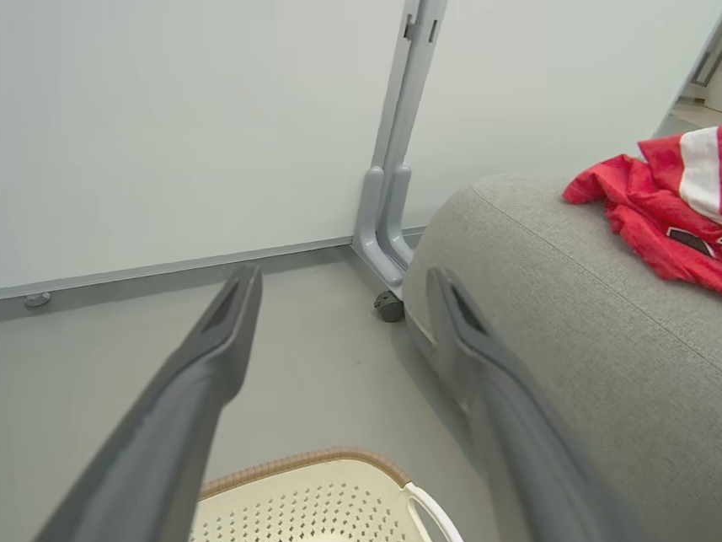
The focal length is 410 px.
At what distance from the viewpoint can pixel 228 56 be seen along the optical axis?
528 mm

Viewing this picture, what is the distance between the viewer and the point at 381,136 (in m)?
0.741

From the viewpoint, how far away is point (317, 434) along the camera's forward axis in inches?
22.28

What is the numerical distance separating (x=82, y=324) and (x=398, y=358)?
0.514 metres

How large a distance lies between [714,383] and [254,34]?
0.618 metres

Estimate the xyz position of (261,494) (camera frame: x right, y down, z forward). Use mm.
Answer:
(-91, 205, 376)

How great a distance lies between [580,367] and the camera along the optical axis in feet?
1.350

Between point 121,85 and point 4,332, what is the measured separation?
41.5 cm

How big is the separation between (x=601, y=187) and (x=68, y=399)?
0.714m

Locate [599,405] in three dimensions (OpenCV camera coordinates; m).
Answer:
(0.220, 0.124, 0.397)

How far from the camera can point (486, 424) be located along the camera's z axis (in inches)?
3.00

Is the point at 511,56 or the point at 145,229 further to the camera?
the point at 511,56

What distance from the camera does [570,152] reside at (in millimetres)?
1054

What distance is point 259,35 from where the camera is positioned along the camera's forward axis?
0.535m

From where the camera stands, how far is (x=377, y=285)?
852mm

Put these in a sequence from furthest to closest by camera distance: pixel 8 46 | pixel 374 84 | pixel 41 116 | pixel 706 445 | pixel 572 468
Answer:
pixel 374 84
pixel 41 116
pixel 8 46
pixel 706 445
pixel 572 468

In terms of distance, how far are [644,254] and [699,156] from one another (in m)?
0.121

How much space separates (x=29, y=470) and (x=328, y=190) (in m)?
0.585

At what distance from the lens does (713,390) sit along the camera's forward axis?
34.1cm

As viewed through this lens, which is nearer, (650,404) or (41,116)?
(650,404)

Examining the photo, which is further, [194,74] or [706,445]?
[194,74]

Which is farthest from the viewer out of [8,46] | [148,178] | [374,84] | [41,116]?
[374,84]

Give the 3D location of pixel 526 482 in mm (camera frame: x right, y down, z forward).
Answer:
(25, 32, 64)
